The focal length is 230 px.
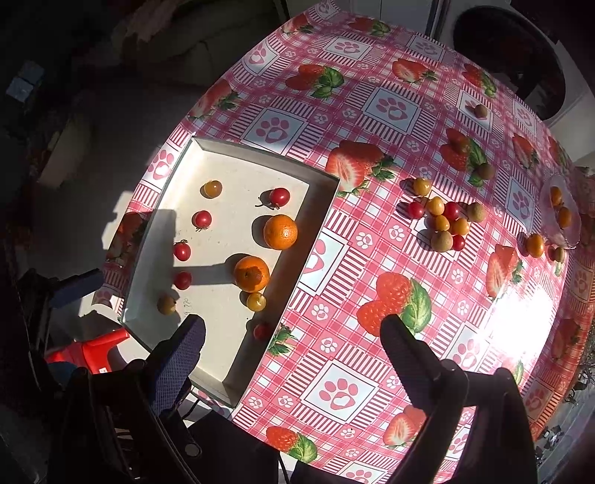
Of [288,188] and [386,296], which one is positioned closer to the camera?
[386,296]

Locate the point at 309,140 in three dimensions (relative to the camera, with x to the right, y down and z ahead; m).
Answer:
(0.024, -0.149, 0.276)

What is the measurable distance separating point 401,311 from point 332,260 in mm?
102

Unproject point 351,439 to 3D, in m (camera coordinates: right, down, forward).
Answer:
(0.080, 0.251, 0.226)

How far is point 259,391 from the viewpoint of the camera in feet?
0.834

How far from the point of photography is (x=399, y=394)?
8.90 inches

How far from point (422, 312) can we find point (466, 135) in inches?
10.89

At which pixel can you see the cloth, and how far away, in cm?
(335, 283), 25.4 cm

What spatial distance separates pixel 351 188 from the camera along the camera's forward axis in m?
0.262

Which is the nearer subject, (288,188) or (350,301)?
(350,301)

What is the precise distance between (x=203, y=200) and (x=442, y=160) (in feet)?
1.091

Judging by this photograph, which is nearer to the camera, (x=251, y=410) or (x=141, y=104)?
(x=251, y=410)

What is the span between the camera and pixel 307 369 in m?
0.249

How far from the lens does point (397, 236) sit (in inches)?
9.75

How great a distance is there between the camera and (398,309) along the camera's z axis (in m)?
0.239

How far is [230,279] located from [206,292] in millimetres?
38

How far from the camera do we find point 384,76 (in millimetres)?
268

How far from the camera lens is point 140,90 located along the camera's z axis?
43.39 inches
